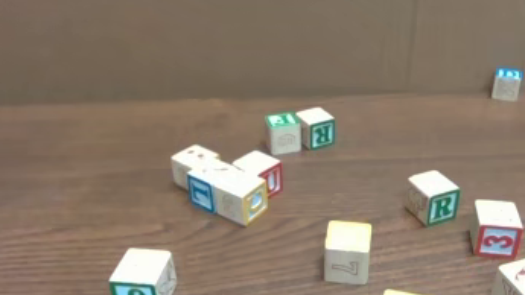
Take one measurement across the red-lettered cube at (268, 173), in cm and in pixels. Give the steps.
Physical size ≈ 4.1 cm
Edges: (247, 154), (282, 186)
Size in pixels = sqrt((282 - 247)^2 + (186 - 154)^2) = 47 px
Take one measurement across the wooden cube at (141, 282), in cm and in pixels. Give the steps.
Physical size ≈ 4.1 cm
Edges: (110, 282), (175, 282)
Size in pixels = 175 - 110 = 65 px
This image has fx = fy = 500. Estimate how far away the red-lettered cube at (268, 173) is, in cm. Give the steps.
Distance from the camera = focal length * physical size / size in pixels = 500 * 4.1 / 47 = 43.6 cm
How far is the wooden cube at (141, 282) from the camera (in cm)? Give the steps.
Distance from the camera = focal length * physical size / size in pixels = 500 * 4.1 / 65 = 31.5 cm
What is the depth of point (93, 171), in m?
0.468
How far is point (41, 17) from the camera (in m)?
0.586
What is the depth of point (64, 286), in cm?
33.6
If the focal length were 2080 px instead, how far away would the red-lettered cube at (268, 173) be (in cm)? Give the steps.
Distance from the camera = focal length * physical size / size in pixels = 2080 * 4.1 / 47 = 181.4 cm
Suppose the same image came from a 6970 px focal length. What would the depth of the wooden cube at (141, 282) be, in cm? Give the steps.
Distance from the camera = focal length * physical size / size in pixels = 6970 * 4.1 / 65 = 439.6 cm
